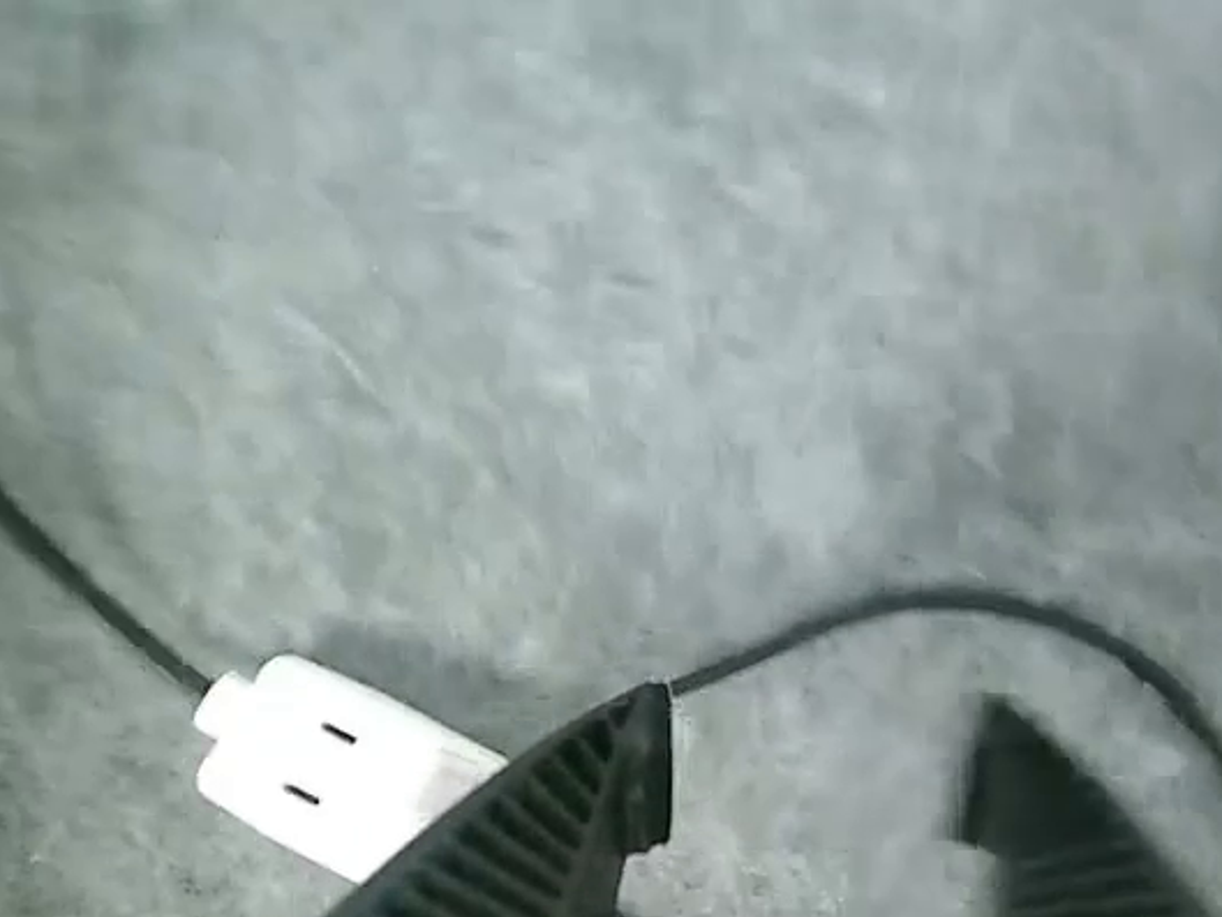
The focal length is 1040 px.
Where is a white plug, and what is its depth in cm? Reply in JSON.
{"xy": [324, 763], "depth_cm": 20.4}
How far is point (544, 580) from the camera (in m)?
0.200
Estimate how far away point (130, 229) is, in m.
0.188
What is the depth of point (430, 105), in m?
0.186
